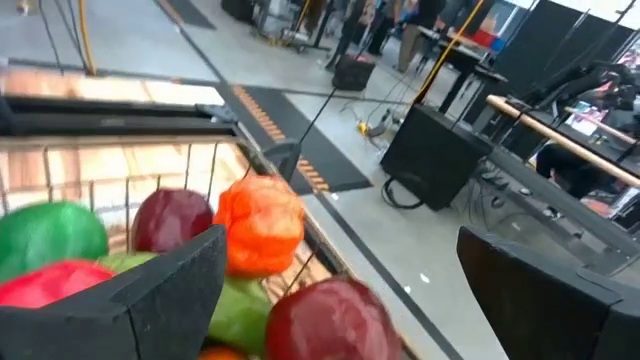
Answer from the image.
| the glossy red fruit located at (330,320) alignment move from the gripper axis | left 0.2 inches, down 2.9 inches |
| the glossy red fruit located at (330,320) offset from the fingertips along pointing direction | 1.5 inches |
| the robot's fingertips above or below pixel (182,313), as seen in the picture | above |
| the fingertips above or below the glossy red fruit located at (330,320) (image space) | above |
